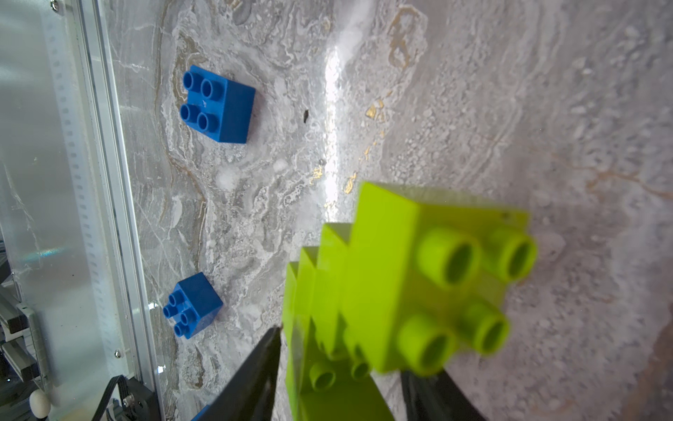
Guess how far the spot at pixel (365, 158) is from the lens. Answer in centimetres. 11.5
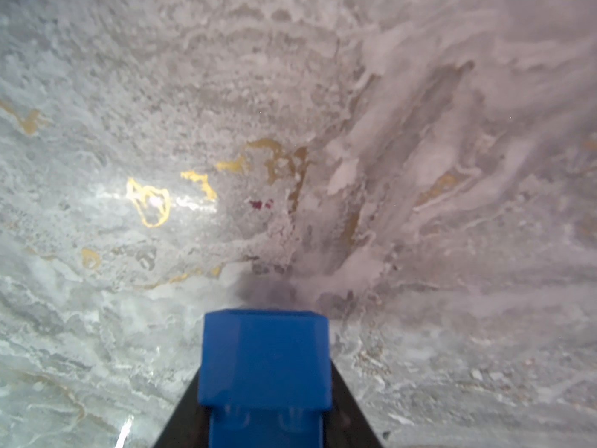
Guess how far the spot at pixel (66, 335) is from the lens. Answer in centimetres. 11.4
